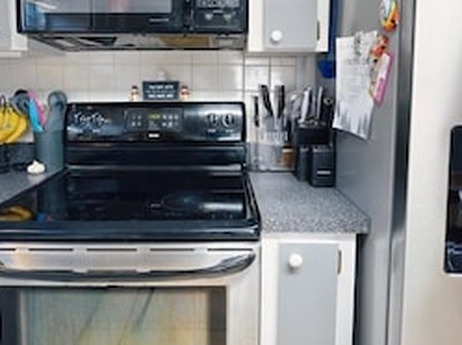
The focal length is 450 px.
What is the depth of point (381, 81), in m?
1.058
